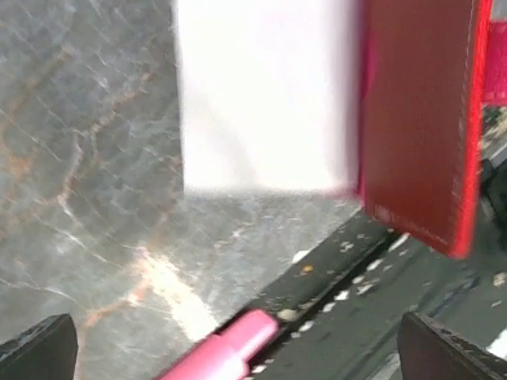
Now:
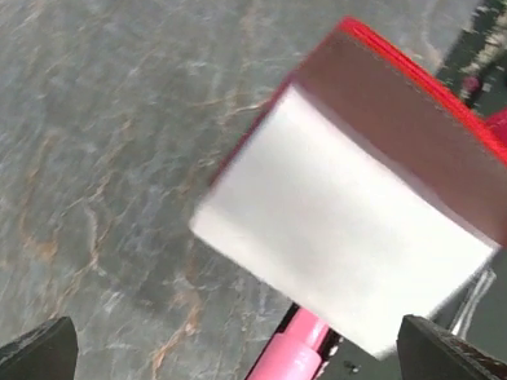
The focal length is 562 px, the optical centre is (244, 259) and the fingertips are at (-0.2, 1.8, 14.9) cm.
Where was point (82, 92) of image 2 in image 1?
[114, 24]
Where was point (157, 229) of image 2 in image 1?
[137, 190]
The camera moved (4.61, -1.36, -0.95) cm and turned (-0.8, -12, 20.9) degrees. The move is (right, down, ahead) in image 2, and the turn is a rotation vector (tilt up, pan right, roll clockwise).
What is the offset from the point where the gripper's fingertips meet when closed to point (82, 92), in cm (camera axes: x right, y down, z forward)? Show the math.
In image 1: (114, 24)
Lens distortion: small
Corrected for the turn = (114, 24) rotated by (0.8, 12, -20.9) degrees = (158, 64)
Shift in x = 158 - 82 = 76 px
Pixels from centre = 158 - 244 = -86 px
Depth = (focal length × move right - pixels from centre × move ahead) / shift = (562 × 4.61 - (-86) × (-0.95)) / 76 = (2590.82 - 81.7) / 76 = 2509.12 / 76 = 33.0 cm
Right of the camera = (x - centre x) × depth / focal length = (82 - 244) × 33.0 / 562 = -9.5 cm
Down from the camera = (y - centre y) × depth / focal length = (92 - 259) × 33.0 / 562 = -9.8 cm
Offset = (right, down, depth) - fingertips = (-9.5, -9.8, 33.0) - (-0.2, 1.8, 14.9) = (-9.3, -11.6, 18.1) cm
Between the fingers? no
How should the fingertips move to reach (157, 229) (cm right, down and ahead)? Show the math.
In image 1: (137, 190)
Lens distortion: small
Corrected for the turn = (137, 190) rotated by (0.8, 12, -20.9) degrees = (235, 205)
Shift in x = 235 - 157 = 78 px
Pixels from centre = 235 - 244 = -9 px
Depth = (focal length × move right - pixels from centre × move ahead) / shift = (562 × 4.61 - (-9) × (-0.95)) / 78 = (2590.82 - 8.55) / 78 = 2582.27 / 78 = 33.1 cm
Right of the camera = (x - centre x) × depth / focal length = (157 - 244) × 33.1 / 562 = -5.1 cm
Down from the camera = (y - centre y) × depth / focal length = (229 - 259) × 33.1 / 562 = -1.8 cm
Offset = (right, down, depth) - fingertips = (-5.1, -1.8, 33.1) - (-0.2, 1.8, 14.9) = (-4.9, -3.6, 18.2) cm
Between the fingers? no
